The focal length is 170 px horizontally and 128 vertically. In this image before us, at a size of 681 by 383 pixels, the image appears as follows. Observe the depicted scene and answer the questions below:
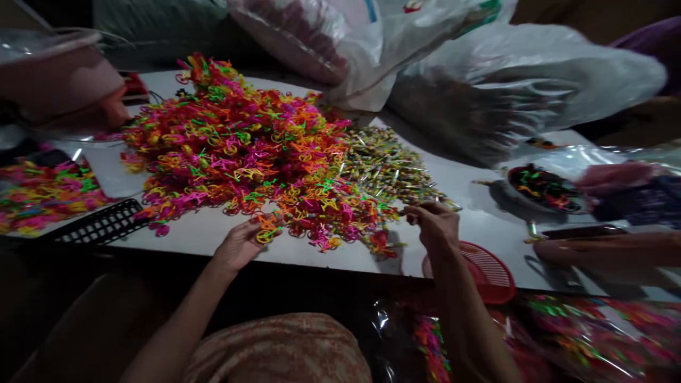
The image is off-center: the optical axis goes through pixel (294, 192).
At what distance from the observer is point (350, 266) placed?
1.166 feet

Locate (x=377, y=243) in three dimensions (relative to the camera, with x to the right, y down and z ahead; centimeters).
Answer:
(18.7, 15.4, 38.3)

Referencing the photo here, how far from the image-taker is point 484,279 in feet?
1.201

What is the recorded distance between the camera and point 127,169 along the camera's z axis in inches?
18.32

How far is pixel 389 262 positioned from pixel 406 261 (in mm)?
48

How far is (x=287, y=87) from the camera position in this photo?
795mm

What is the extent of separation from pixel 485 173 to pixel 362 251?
0.583 meters

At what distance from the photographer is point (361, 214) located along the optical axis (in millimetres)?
409

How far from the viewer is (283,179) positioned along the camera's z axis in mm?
444

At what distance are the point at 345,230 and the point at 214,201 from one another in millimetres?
326

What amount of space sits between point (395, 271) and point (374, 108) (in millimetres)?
682

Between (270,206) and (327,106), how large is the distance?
0.634 metres

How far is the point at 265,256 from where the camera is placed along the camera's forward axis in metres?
0.358

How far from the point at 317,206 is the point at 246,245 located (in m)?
0.173

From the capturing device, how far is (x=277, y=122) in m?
0.403

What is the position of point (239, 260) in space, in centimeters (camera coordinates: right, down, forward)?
(-8.9, 14.7, 27.3)

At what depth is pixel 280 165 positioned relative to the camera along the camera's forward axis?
0.443 metres

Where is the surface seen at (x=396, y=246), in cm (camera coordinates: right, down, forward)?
(23.1, 16.5, 38.3)
